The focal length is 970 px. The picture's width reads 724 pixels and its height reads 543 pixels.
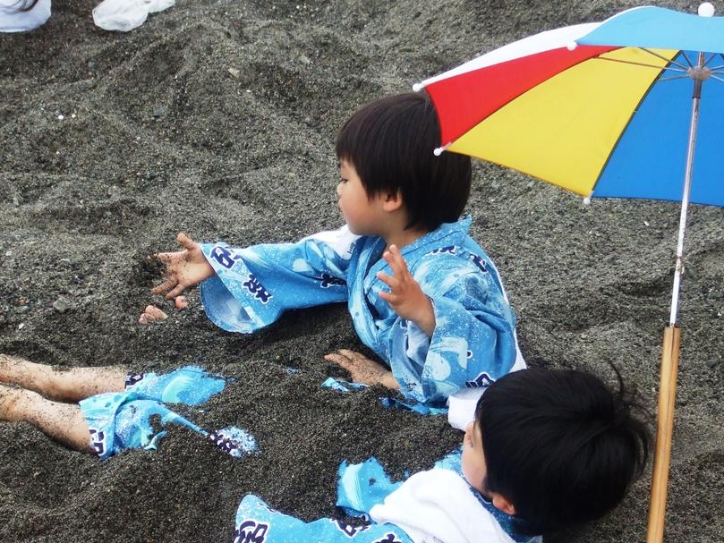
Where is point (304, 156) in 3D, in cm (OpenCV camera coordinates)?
(-24, -49, 412)

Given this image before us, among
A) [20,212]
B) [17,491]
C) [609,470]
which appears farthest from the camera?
[20,212]

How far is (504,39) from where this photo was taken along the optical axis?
4779mm

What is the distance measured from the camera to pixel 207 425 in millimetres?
2452

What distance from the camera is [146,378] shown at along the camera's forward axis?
270 cm

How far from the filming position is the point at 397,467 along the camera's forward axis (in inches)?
92.2

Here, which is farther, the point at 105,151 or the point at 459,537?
the point at 105,151

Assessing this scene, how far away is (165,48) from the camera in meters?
4.72

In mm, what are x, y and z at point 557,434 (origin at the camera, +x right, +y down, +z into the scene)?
(393, 328, 1954)

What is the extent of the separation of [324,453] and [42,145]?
7.71ft

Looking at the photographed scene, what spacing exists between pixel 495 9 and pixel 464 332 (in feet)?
9.82

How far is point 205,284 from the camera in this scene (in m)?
3.01

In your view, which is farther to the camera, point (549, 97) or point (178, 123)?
point (178, 123)

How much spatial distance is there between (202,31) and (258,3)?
0.80m

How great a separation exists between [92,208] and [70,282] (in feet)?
1.80

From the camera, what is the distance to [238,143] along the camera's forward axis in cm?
422

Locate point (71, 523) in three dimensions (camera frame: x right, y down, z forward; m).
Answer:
(-0.66, 0.57, 2.18)

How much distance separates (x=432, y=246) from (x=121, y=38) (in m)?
3.19

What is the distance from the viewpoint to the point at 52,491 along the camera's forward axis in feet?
7.67

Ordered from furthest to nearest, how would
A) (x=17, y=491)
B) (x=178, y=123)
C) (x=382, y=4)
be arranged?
(x=382, y=4) > (x=178, y=123) > (x=17, y=491)

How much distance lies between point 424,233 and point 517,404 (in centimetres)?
80

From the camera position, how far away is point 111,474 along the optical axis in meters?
2.30

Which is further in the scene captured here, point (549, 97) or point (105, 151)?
point (105, 151)
